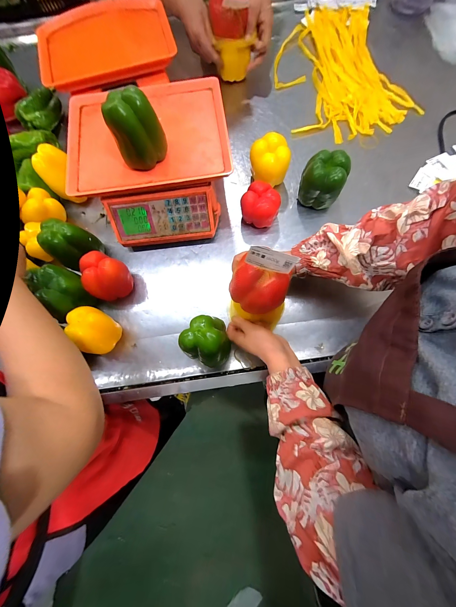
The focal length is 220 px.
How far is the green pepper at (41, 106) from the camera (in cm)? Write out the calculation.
Edges: (14, 109), (62, 109)
True size: about 11.9 cm
Apparent size = 62 - 14 = 48 px
Depth = focal length * true size / apparent size = 220 * 11.9 / 48 = 54.5 cm
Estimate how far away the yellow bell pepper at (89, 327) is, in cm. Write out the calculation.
Edges: (63, 330), (122, 330)
True size: about 11.0 cm
Apparent size = 122 - 63 = 59 px
Depth = focal length * true size / apparent size = 220 * 11.0 / 59 = 41.0 cm
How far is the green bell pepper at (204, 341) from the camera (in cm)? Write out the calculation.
Edges: (207, 315), (208, 367)
True size: about 8.7 cm
Apparent size = sqrt((208 - 207)^2 + (367 - 315)^2) = 52 px
Depth = focal length * true size / apparent size = 220 * 8.7 / 52 = 36.8 cm
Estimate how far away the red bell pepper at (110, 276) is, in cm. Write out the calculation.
Edges: (80, 278), (133, 278)
True size: about 10.5 cm
Apparent size = 133 - 80 = 53 px
Depth = focal length * true size / apparent size = 220 * 10.5 / 53 = 43.6 cm
